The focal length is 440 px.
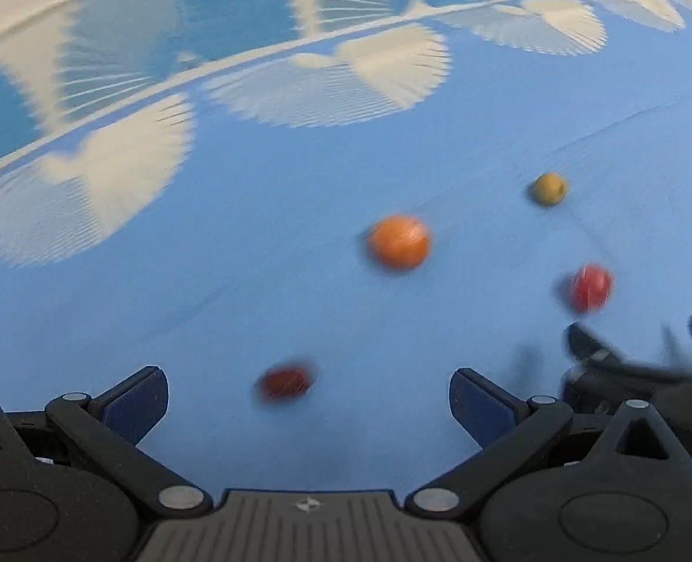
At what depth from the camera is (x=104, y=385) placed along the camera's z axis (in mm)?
264

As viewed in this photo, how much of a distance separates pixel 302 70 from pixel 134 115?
0.617 feet

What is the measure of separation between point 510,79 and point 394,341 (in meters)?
0.32

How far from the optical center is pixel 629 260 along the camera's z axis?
283 mm

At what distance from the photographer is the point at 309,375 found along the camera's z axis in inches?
9.88

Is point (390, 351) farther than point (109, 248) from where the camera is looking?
No

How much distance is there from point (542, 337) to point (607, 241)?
10.8 centimetres

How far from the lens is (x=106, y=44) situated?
344mm

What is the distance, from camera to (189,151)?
1.235ft

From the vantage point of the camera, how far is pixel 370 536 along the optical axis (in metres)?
0.05

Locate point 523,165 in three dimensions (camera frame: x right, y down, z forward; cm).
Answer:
(15.3, -9.6, 33.9)

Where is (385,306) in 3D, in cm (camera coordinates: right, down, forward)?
(2.6, 1.7, 28.3)

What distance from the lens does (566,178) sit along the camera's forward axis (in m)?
0.33

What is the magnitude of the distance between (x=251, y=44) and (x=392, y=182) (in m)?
0.25

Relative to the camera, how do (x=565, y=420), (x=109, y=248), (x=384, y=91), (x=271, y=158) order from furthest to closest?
(x=384, y=91) → (x=271, y=158) → (x=109, y=248) → (x=565, y=420)

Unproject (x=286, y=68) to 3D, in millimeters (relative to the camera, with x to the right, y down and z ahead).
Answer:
(-62, -232, 430)

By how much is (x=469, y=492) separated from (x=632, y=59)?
24.06 inches

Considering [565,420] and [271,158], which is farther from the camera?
[271,158]

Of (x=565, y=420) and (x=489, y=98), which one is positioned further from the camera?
(x=489, y=98)

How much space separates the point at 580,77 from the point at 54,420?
1.767 feet

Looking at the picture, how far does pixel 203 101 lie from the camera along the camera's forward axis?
1.343ft

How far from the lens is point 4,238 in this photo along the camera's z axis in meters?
0.34

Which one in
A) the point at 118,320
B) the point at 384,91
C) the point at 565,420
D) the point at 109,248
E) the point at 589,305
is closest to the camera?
the point at 565,420
